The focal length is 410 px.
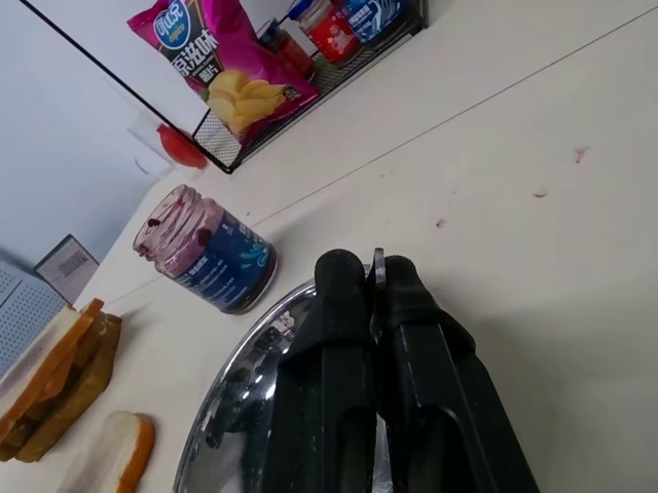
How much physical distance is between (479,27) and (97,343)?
0.447 metres

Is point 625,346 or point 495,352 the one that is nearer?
point 625,346

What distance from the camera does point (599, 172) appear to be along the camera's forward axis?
0.145 meters

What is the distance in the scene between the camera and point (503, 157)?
18.5 centimetres

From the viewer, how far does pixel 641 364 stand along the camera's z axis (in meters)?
0.098

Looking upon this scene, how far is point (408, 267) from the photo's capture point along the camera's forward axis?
94 mm

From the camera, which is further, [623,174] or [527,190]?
[527,190]

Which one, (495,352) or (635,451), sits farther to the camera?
(495,352)

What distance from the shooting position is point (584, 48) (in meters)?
0.193

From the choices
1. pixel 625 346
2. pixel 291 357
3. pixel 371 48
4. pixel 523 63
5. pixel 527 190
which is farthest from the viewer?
pixel 371 48

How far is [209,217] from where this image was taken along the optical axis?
0.819 ft

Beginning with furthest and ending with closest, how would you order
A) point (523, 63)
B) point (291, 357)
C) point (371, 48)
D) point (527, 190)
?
point (371, 48) → point (523, 63) → point (527, 190) → point (291, 357)

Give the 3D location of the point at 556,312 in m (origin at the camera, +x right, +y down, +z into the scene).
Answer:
(0.070, 0.020, 0.120)

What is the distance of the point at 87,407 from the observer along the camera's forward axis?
0.381m

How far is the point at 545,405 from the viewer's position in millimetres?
106

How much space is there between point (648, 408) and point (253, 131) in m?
0.482

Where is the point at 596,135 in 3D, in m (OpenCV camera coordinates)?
(0.107, -0.044, 0.156)

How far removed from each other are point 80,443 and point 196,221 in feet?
0.815

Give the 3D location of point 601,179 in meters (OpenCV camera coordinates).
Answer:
(0.100, -0.024, 0.142)

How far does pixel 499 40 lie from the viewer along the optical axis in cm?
25.5

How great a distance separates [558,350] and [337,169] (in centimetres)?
22.1

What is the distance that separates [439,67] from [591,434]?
266 mm

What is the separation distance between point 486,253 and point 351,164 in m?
0.161
